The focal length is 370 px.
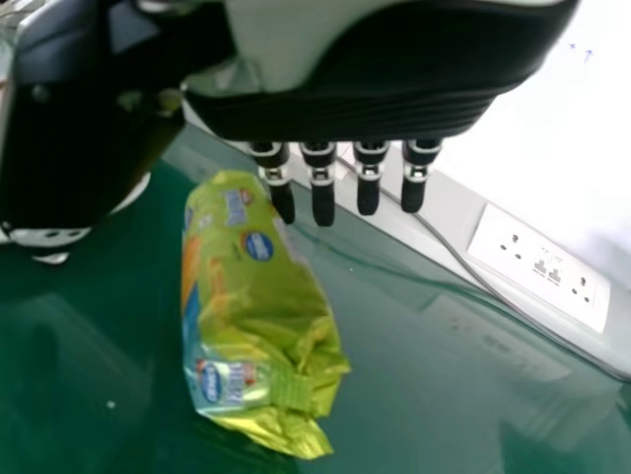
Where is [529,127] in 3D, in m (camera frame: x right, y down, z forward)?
(0.238, -0.133, 0.426)

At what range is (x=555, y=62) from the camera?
39.4 centimetres

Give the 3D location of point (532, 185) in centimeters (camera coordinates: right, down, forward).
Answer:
(25.1, -6.2, 44.9)

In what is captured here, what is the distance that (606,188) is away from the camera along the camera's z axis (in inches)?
16.63

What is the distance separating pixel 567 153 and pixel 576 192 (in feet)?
0.177

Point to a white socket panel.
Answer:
(541, 268)

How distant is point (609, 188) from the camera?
42.1 cm

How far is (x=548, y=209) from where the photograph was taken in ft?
1.490

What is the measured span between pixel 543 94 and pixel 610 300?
295 millimetres

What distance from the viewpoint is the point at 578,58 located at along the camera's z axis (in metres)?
0.383

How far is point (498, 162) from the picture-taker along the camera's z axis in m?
0.451

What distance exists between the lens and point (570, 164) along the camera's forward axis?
427mm

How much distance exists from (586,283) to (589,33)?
332 mm

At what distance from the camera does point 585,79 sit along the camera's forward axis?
1.276 feet

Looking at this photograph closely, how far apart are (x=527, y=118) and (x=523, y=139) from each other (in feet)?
0.090
